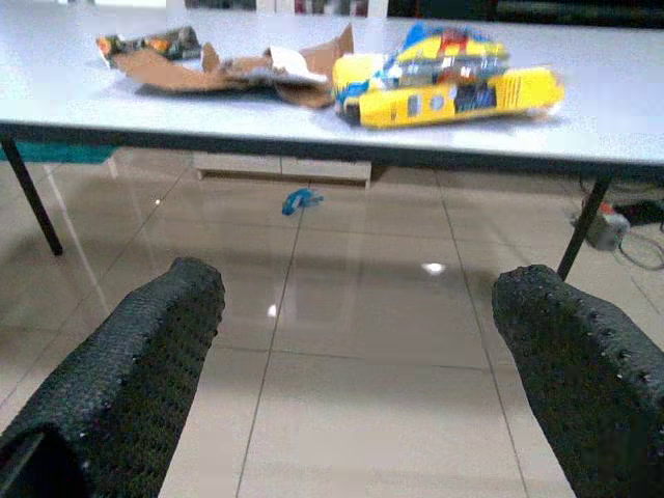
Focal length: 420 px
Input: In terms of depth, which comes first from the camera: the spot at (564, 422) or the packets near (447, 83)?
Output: spot at (564, 422)
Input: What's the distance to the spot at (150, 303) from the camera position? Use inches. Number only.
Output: 3.0
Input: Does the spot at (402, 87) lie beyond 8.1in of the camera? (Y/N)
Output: Y
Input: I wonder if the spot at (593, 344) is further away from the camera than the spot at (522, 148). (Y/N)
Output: N
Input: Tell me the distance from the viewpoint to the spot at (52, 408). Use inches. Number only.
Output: 2.1
